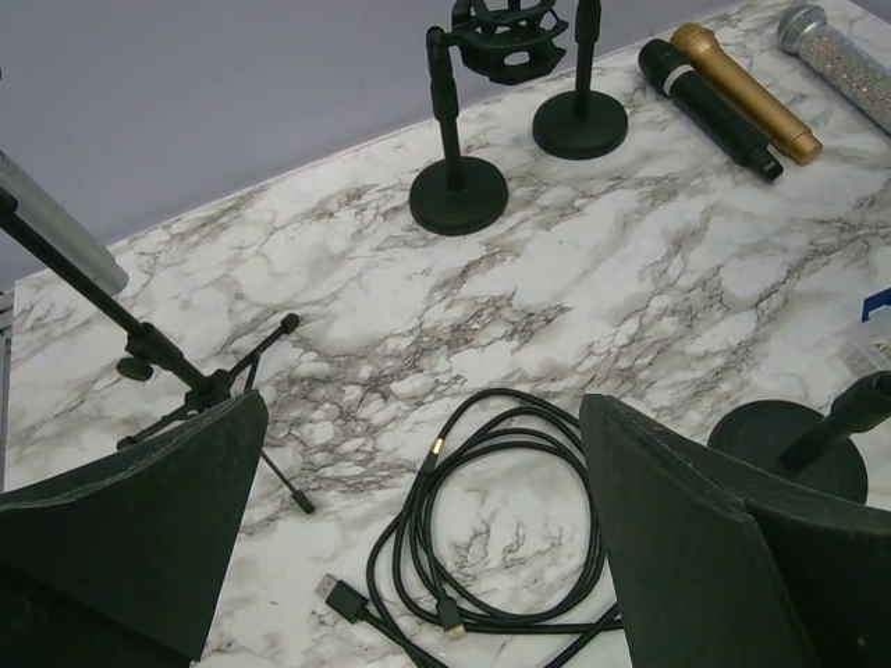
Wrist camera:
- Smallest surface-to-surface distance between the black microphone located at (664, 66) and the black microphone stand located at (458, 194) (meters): 0.220 m
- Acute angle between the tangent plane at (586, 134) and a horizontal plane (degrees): 5°
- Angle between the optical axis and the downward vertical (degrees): 33°
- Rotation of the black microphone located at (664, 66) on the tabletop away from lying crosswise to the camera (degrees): 69°
